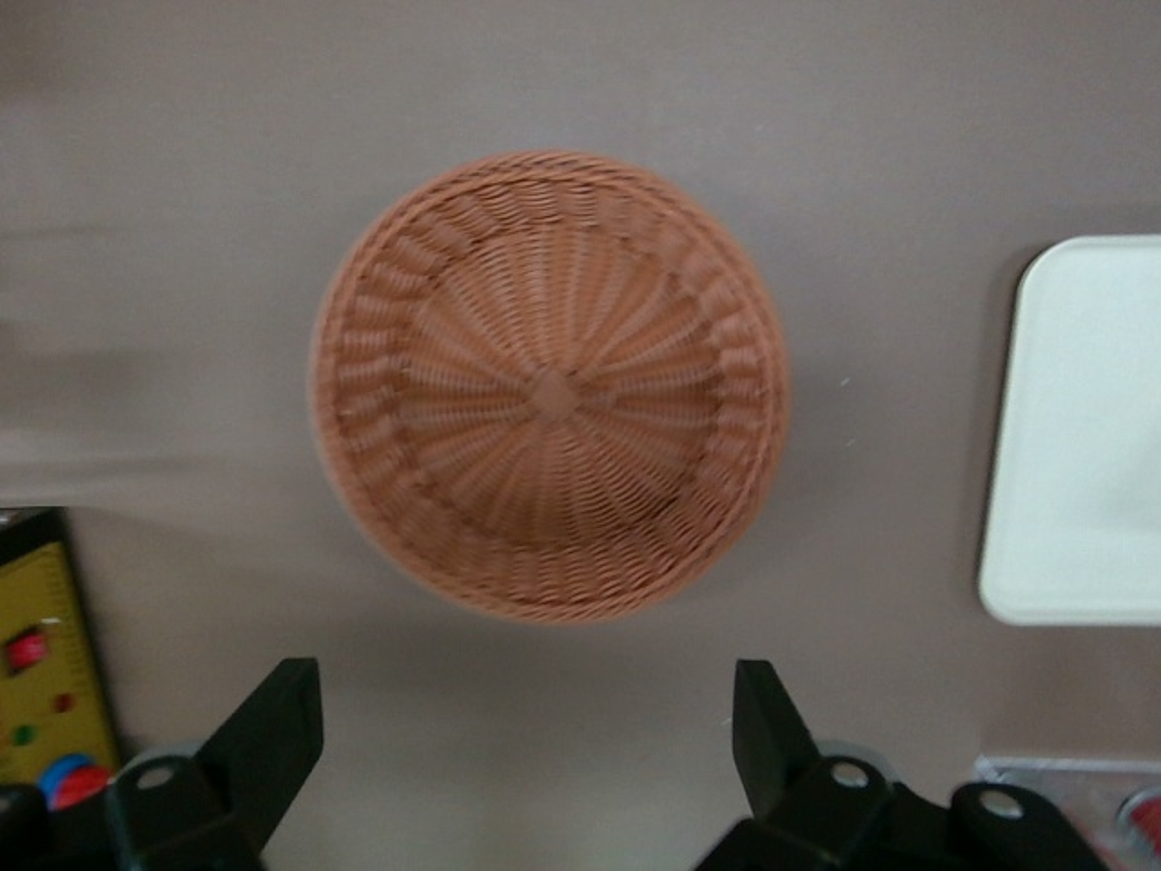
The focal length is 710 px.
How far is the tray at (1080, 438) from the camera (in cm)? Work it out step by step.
Real span ≈ 26.9 cm
Edge pixels: (1069, 240), (1069, 625)
Apparent span = 625 − 240 = 385 px
Depth = focal length × real span ÷ apparent span = 710 × 26.9 ÷ 385 = 49.6 cm
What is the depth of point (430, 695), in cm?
55.3
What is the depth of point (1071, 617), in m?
0.503
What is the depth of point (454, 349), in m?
0.472
